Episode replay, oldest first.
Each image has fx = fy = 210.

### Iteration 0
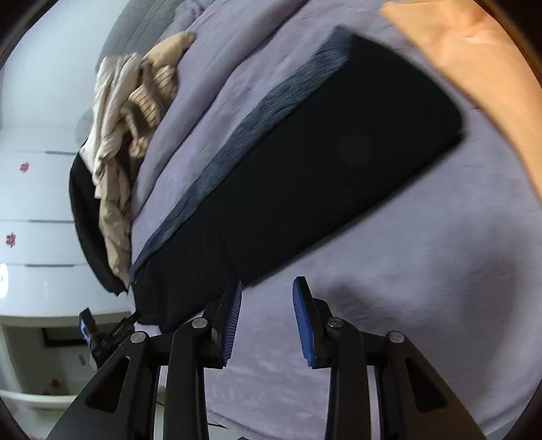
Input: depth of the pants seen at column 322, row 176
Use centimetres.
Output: Roughly 14 cm

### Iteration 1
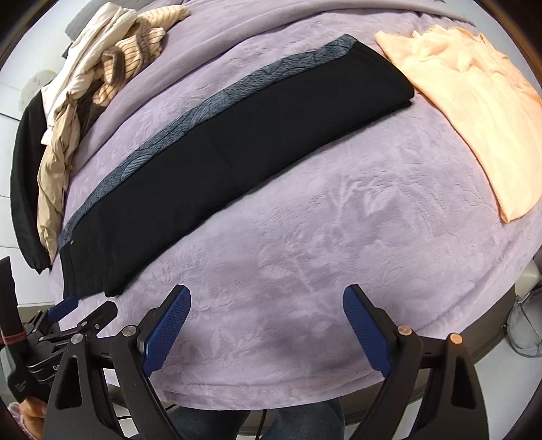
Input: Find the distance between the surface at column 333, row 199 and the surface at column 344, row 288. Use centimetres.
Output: Roughly 9 cm
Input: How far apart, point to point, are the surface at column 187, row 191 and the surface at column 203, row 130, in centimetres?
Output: Roughly 9 cm
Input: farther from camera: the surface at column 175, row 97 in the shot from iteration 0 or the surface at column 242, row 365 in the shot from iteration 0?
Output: The surface at column 175, row 97 in the shot from iteration 0
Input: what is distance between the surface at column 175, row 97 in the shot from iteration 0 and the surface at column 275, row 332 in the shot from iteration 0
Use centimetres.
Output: Roughly 51 cm
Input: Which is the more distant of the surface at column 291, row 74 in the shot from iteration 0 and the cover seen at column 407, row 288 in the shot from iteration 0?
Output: The surface at column 291, row 74 in the shot from iteration 0
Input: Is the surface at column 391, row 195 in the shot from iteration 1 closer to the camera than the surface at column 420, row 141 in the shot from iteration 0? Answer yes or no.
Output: No
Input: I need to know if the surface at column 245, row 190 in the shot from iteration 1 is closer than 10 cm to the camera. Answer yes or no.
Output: No
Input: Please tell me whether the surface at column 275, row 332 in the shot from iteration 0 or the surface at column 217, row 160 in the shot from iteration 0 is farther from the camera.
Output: The surface at column 217, row 160 in the shot from iteration 0
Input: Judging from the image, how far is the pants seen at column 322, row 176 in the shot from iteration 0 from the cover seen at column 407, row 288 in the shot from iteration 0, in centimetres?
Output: Roughly 10 cm
